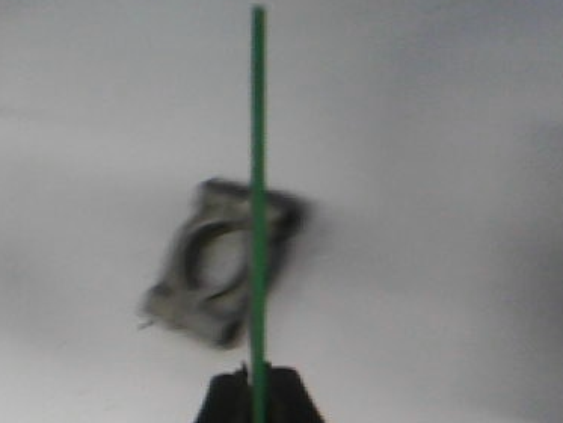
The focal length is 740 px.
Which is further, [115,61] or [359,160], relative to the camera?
[115,61]

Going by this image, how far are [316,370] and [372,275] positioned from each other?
0.036 m

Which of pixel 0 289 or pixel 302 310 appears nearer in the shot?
pixel 302 310

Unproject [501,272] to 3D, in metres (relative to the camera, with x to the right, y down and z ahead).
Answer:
(0.065, 0.018, 0.224)

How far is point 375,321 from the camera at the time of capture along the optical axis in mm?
237

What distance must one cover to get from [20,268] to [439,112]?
18.8 centimetres

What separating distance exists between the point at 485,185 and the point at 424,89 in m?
0.041

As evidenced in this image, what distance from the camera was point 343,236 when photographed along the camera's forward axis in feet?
0.824

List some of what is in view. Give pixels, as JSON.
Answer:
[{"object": "board", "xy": [258, 182]}]

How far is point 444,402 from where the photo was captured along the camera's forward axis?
8.63 inches

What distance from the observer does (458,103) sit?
248 mm

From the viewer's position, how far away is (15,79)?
0.361 meters

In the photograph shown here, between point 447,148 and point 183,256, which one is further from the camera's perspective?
point 183,256

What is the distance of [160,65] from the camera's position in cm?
31.6

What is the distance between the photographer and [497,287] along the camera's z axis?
0.223m

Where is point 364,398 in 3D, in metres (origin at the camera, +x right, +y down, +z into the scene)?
(0.025, 0.057, 0.230)

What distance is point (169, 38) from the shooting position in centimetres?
31.9

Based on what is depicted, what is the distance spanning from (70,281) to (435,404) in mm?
157
